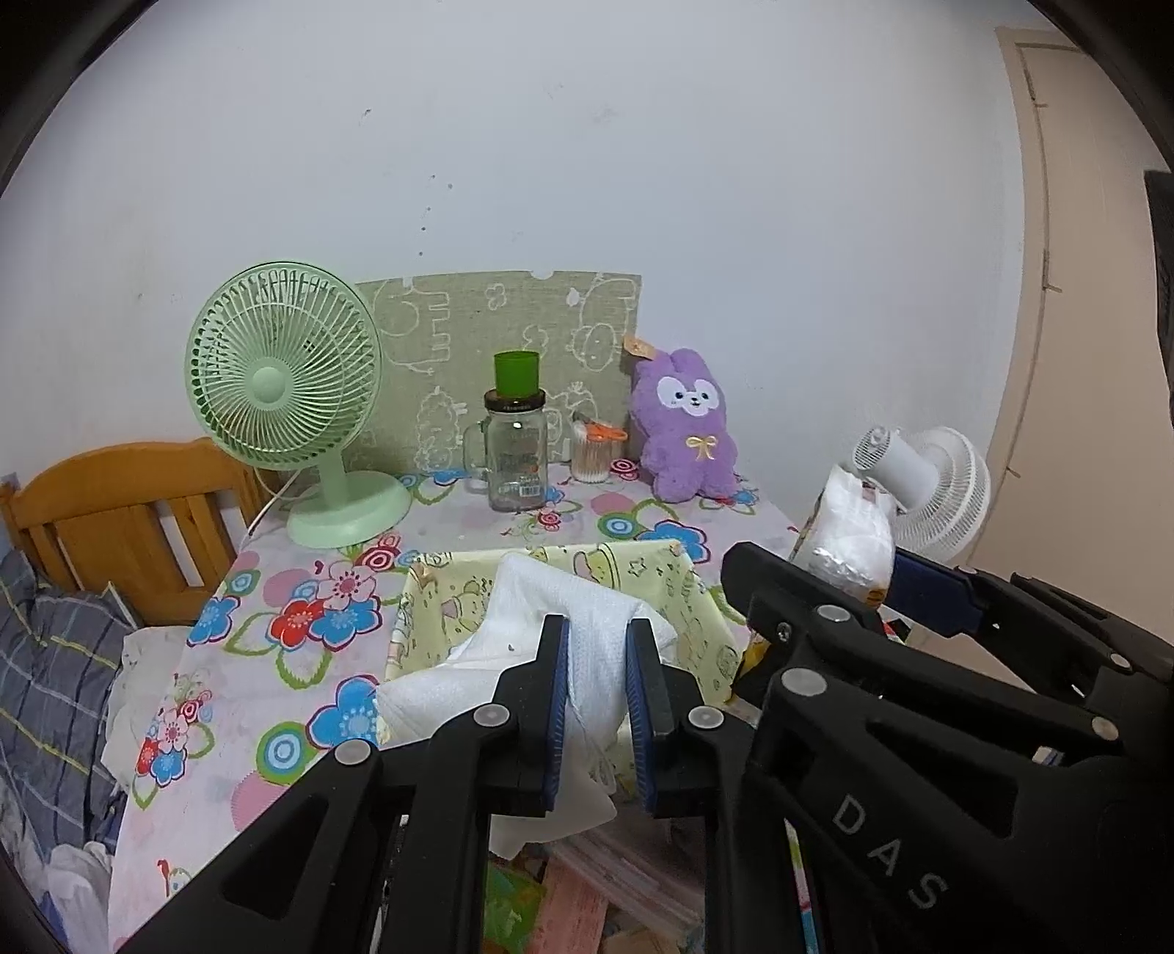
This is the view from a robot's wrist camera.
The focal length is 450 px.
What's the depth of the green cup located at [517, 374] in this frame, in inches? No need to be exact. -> About 19 inches.
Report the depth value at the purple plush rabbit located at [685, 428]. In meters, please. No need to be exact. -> It's 0.57 meters away.
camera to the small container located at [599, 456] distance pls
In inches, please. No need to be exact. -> Estimated at 24 inches.
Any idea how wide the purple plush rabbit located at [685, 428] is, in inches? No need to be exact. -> Close to 5 inches.
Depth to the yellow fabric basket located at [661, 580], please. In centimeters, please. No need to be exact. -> Maybe 34 centimeters.
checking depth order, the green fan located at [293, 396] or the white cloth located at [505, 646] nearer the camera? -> The closer one is the white cloth.
